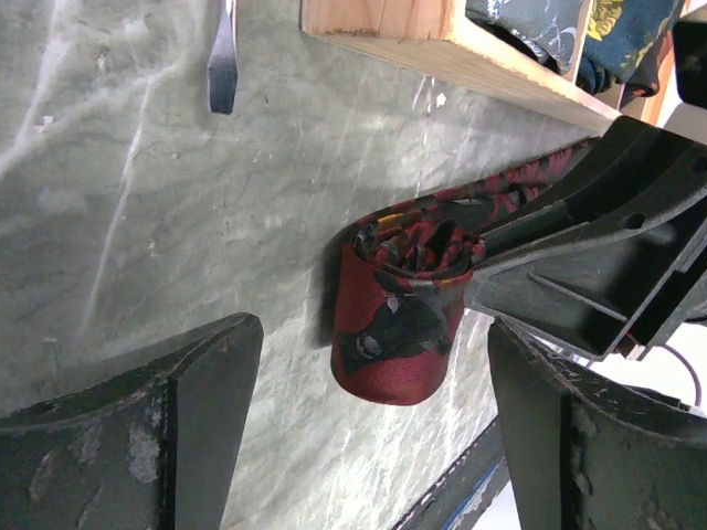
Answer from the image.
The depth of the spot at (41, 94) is 9.6 centimeters.
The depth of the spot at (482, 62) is 13.8 centimeters.
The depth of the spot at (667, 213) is 17.6 centimeters.
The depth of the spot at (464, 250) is 18.8 centimeters.
